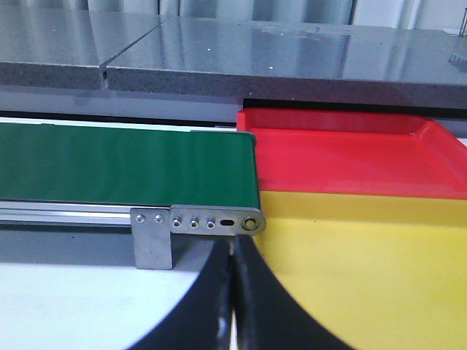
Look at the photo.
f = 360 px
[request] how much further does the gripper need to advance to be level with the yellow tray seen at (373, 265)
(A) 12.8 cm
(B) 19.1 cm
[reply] B
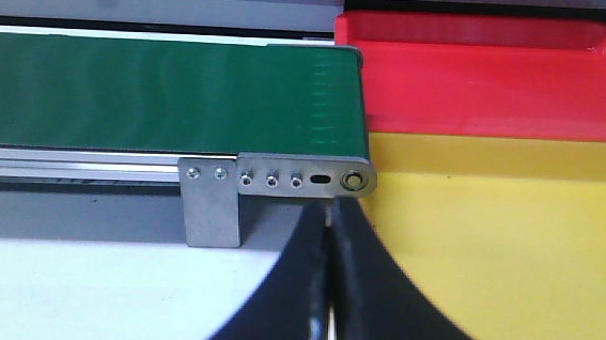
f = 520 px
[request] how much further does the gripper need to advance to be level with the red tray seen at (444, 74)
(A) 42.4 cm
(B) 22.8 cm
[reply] A
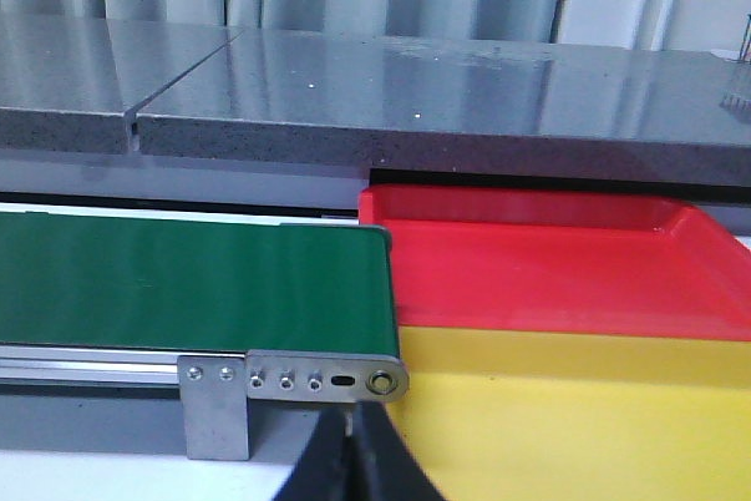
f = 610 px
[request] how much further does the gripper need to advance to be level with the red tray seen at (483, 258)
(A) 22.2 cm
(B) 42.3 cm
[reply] B
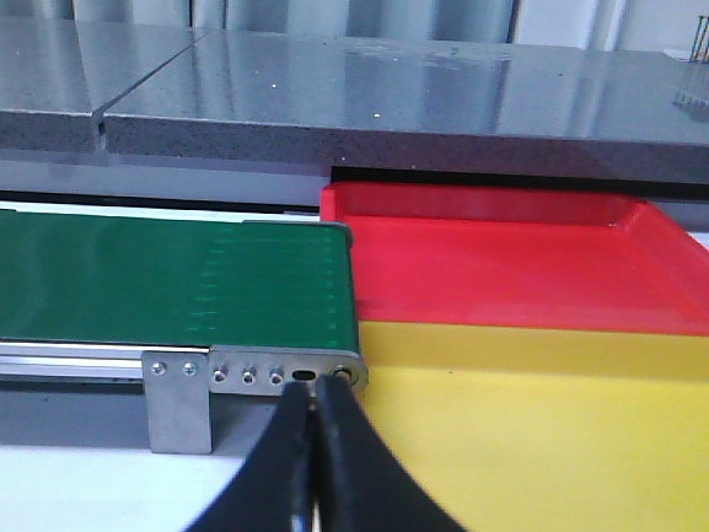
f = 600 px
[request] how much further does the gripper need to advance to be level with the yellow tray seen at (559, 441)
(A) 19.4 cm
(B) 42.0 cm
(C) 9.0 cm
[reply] A
